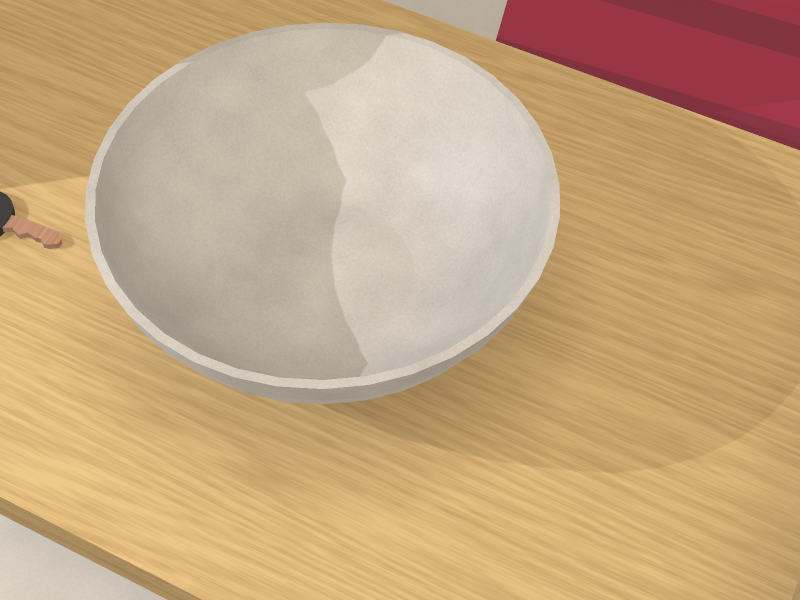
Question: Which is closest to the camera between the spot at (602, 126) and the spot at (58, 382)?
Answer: spot at (58, 382)

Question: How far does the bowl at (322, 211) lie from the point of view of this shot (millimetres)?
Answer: 462

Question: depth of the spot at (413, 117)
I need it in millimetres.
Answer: 461

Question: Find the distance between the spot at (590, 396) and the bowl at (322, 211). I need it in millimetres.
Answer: 116

